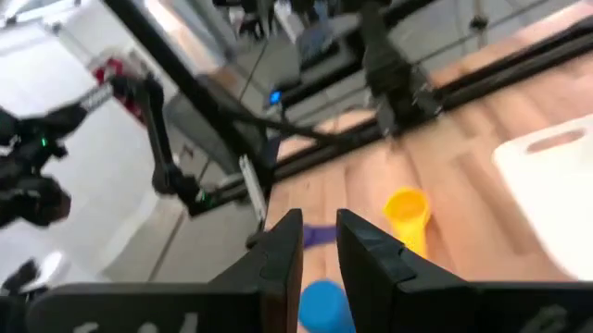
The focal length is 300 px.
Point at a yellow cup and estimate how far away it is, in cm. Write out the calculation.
Pixel: (406, 209)
Opposite edges: (388, 219), (426, 223)
Apparent span = √((426 − 388)² + (223 − 219)²) = 38 px
True span ≈ 5.4 cm
Depth = focal length × true span ÷ apparent span = 300 × 5.4 ÷ 38 = 42.6 cm
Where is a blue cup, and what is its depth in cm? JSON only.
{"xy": [324, 309], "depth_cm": 37.3}
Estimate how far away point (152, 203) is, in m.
2.704
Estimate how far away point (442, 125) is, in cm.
57.7
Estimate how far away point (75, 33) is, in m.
2.746
